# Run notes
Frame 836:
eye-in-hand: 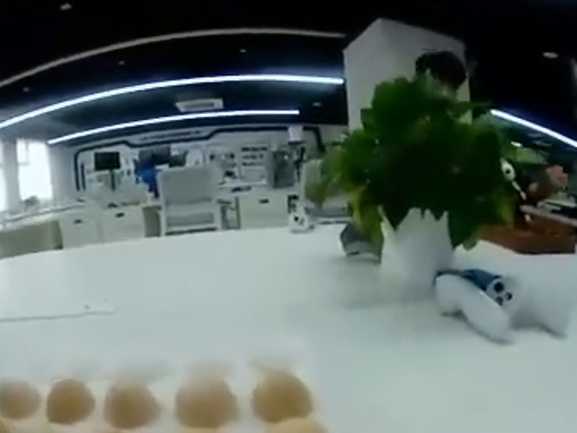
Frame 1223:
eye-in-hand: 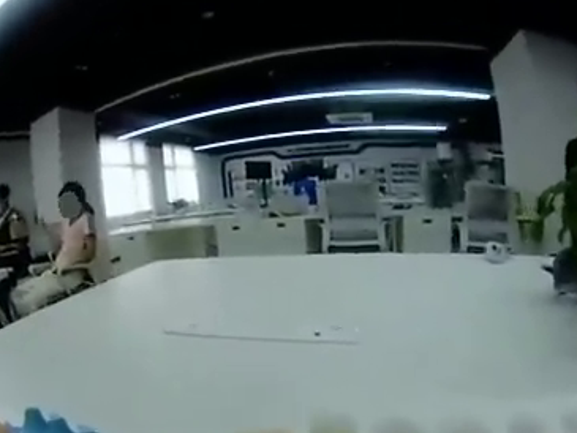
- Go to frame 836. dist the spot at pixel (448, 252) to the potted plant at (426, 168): 17 centimetres
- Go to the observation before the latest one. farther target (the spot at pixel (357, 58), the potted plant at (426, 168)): the spot at pixel (357, 58)
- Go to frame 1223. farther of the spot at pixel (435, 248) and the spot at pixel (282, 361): the spot at pixel (435, 248)
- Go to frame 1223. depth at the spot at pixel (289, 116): 598 centimetres
